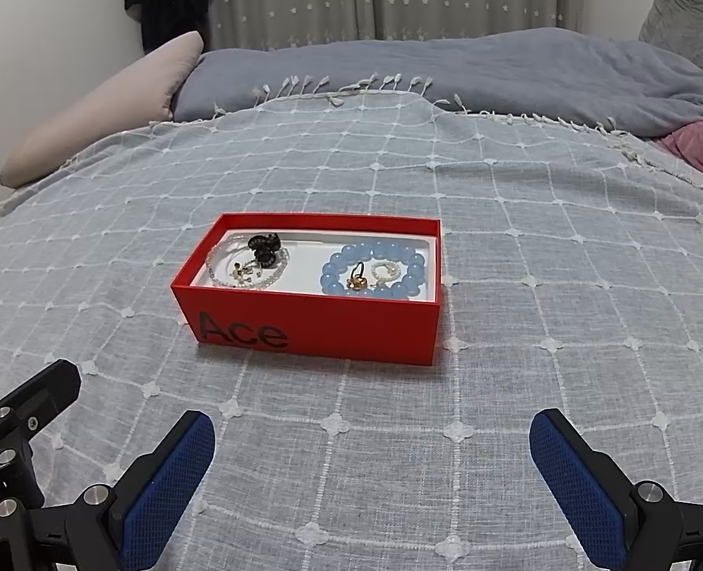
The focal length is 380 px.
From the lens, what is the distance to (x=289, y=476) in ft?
0.634

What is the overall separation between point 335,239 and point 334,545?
211 millimetres

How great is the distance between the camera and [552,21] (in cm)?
159.5

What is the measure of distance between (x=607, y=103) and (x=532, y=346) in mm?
714

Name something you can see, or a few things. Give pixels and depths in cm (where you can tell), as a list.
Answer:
- blue bead bracelet (374, 271)
- checked bedspread (525, 252): 32.2 cm
- red box (334, 326): 23.3 cm

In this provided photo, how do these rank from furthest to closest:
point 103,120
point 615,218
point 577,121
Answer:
point 103,120, point 577,121, point 615,218

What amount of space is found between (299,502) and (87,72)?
85.05 inches

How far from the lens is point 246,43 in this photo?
190.3cm

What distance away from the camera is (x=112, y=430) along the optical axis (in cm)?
21.7

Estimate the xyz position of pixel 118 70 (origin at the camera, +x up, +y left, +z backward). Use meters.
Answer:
(1.216, 1.318, -1.589)

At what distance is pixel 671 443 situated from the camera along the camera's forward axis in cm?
16.3

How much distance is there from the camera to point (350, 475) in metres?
0.190

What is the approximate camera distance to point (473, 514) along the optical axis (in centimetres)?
16.3

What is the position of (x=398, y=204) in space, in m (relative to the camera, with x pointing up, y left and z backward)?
(0.087, -0.050, -0.397)

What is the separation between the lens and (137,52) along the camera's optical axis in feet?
5.601

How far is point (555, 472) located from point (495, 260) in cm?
25.7

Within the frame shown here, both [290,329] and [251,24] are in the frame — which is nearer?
[290,329]

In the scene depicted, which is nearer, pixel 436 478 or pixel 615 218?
pixel 436 478
